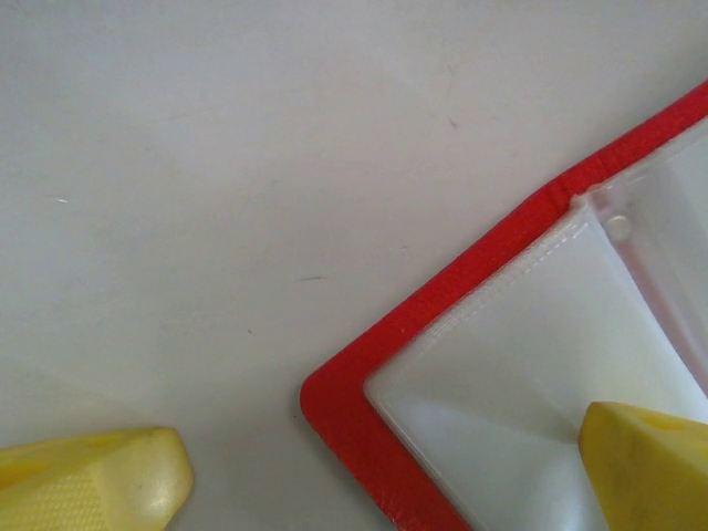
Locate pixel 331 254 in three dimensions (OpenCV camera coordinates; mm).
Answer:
(-5, -2, 92)

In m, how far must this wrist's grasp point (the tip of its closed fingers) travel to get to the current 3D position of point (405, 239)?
0.041

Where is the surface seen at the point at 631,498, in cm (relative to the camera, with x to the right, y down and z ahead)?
(5.0, 4.2, 7.8)

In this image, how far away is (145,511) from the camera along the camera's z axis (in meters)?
0.081

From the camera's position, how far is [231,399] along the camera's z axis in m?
0.091

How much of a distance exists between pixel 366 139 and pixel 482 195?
2.9 centimetres

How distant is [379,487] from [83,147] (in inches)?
3.56

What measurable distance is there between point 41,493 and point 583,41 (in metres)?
0.135

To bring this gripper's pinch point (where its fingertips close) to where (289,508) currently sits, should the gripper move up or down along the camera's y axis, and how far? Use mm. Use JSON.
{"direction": "down", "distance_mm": 19}

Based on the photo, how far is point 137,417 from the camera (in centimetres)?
8.8

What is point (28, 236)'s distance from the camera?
0.082m

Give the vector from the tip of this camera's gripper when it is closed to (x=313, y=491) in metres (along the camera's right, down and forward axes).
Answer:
(-0.011, 0.016, 0.003)

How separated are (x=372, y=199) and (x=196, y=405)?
0.057 meters

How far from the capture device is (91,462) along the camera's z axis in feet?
0.247

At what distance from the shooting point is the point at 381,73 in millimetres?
90

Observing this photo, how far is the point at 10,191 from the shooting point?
0.080m

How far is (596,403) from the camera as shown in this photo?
89 millimetres

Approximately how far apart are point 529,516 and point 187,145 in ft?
0.355

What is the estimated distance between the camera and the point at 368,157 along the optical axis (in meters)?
0.091

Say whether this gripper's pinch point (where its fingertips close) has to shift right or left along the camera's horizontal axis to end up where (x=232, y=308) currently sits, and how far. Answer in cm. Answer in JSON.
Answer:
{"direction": "left", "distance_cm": 2.7}

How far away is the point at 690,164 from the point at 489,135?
0.050 metres

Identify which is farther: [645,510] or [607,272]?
[607,272]

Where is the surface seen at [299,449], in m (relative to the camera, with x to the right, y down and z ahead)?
(-0.012, 0.040, 0.095)
